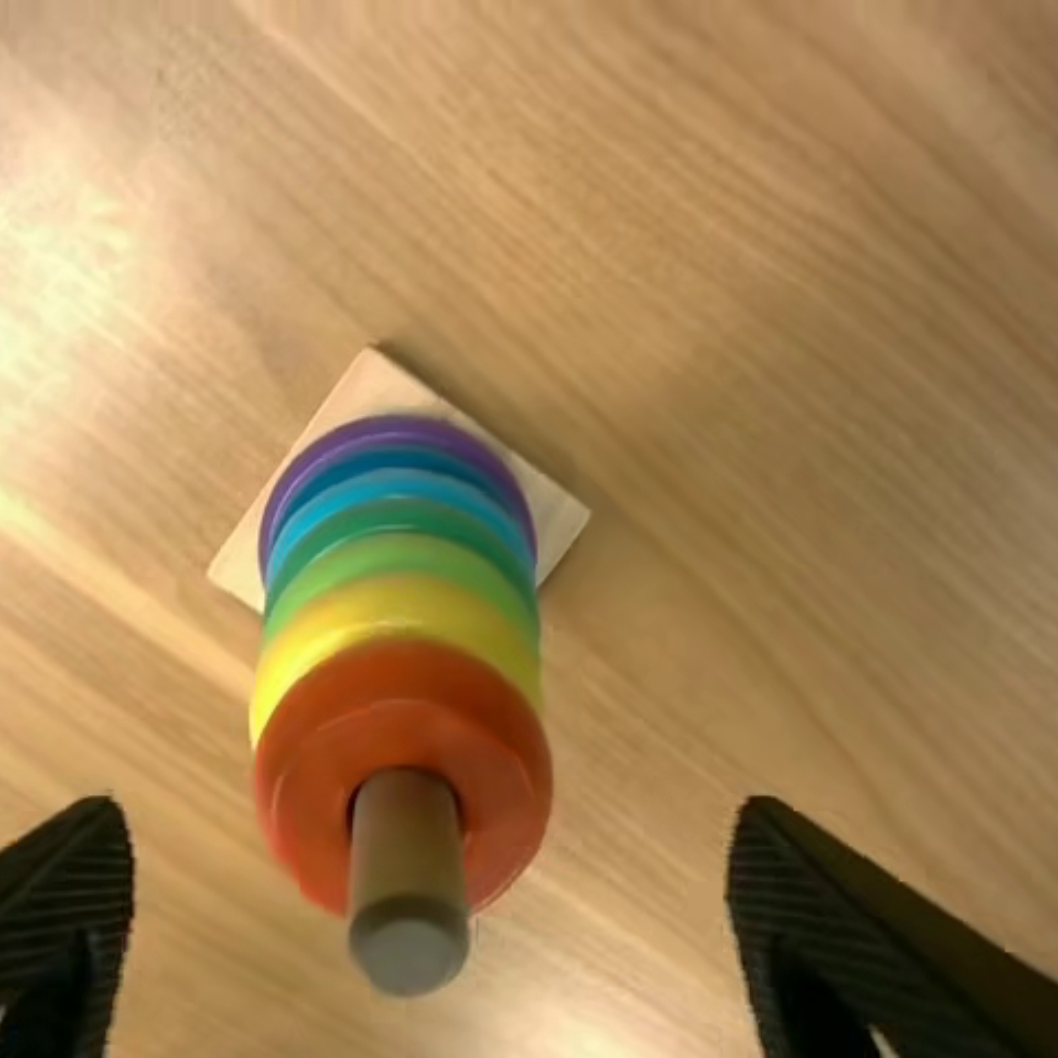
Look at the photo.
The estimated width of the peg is 1.3 centimeters.
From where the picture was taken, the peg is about 10.3 centimeters away.
